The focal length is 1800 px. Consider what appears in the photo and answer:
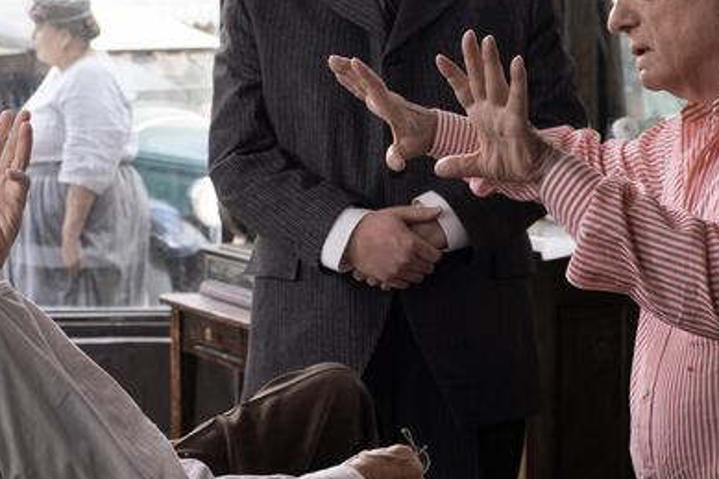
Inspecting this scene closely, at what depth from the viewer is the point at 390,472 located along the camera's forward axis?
2097 mm

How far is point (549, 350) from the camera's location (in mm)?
3938

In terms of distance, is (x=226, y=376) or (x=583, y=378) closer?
(x=583, y=378)

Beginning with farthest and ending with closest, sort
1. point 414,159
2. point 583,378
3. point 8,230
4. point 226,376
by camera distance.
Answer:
point 226,376 → point 583,378 → point 414,159 → point 8,230

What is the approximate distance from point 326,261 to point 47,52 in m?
2.81

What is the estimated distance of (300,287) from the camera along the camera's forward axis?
2985 mm

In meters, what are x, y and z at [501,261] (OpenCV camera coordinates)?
(0.23, 0.04, 2.97)

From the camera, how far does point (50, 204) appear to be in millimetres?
5457

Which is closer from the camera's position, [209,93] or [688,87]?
[688,87]

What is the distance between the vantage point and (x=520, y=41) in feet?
9.94

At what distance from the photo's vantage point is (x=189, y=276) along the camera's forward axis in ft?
18.4

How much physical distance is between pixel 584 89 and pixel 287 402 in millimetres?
2583

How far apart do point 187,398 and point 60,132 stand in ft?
3.83

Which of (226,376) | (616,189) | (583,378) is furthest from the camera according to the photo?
(226,376)

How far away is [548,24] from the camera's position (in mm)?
3063

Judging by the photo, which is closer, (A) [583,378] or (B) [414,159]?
(B) [414,159]

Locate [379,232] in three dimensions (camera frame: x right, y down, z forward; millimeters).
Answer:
(32, -12, 2846)

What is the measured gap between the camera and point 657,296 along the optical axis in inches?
70.1

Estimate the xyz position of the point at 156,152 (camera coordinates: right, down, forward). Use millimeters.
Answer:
(-631, -269, 5563)

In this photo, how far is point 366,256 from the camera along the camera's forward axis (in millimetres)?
2854

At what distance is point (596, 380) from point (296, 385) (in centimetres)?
180

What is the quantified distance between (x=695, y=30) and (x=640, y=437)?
0.47 m

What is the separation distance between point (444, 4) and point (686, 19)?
1097mm
